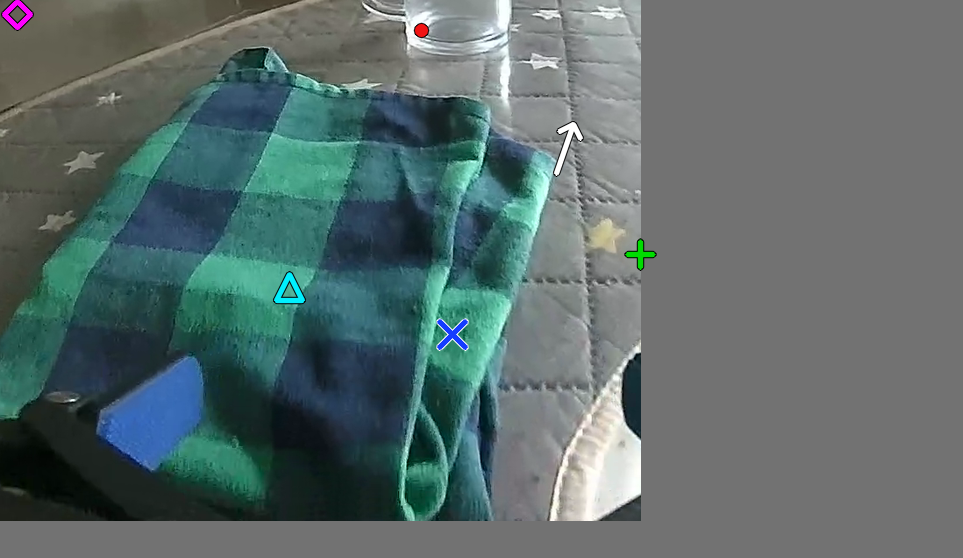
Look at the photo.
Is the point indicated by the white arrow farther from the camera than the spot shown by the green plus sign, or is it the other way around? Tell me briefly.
The point indicated by the white arrow is farther.
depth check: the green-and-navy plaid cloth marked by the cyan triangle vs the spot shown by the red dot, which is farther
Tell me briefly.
It's the spot shown by the red dot.
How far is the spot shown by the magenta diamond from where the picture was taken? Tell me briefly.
It's roughly 323.4 centimeters from the lens.
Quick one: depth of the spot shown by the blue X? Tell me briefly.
The spot shown by the blue X sits about 20.7 centimeters away.
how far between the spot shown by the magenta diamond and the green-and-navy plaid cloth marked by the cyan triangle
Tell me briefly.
That's roughly 372.5 centimeters.
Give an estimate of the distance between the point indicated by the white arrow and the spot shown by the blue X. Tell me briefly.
My estimate is 19.5 centimeters.
